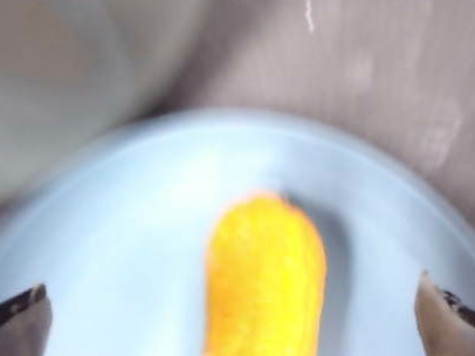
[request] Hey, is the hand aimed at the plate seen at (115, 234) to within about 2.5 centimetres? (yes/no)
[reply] No.
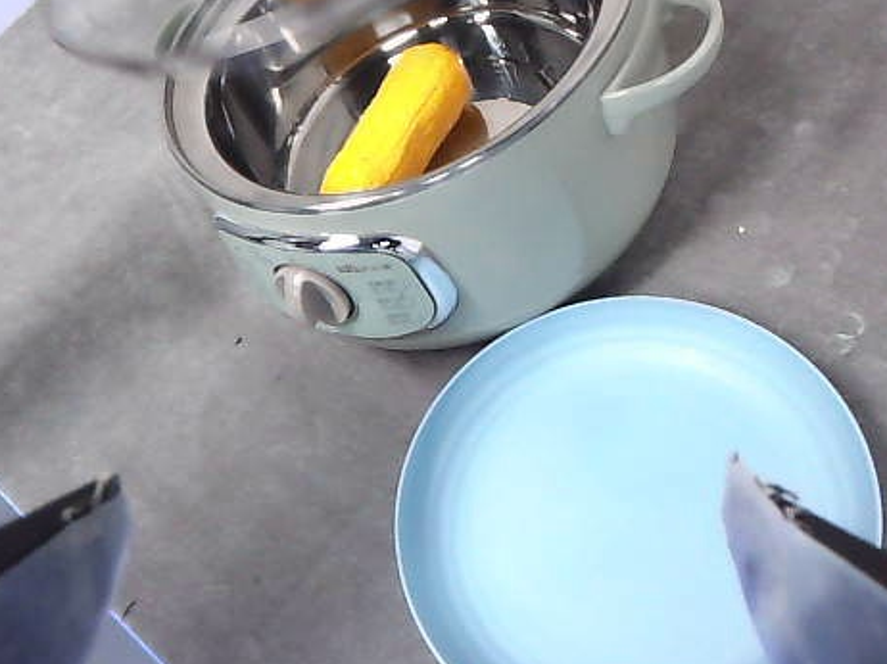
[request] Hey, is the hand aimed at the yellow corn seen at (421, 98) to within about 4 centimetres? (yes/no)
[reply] Yes.
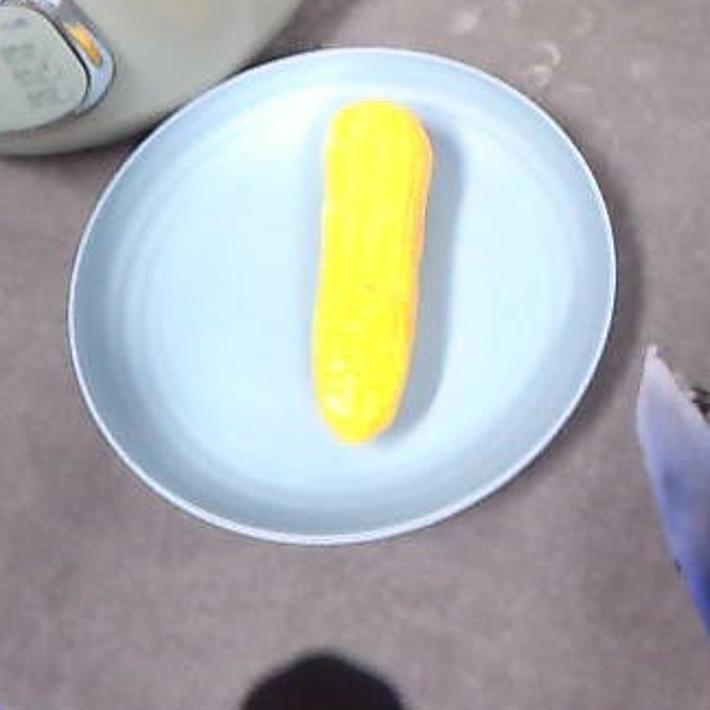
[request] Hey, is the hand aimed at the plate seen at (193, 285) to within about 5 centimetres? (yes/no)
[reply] No.
